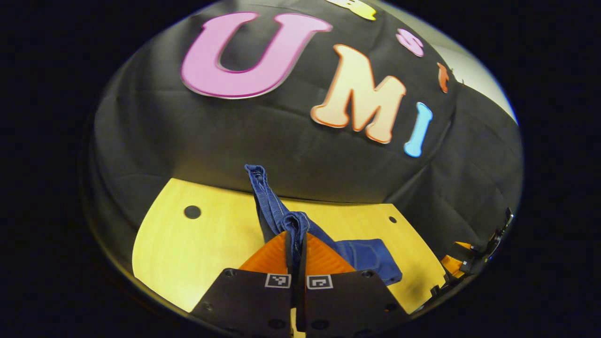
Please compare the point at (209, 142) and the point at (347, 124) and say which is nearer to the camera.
the point at (209, 142)
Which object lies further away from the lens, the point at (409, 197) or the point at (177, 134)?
the point at (409, 197)
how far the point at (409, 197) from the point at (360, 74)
949 mm
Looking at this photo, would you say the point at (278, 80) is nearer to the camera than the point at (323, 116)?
yes
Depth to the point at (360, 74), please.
303 mm
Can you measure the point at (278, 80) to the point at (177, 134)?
301 mm
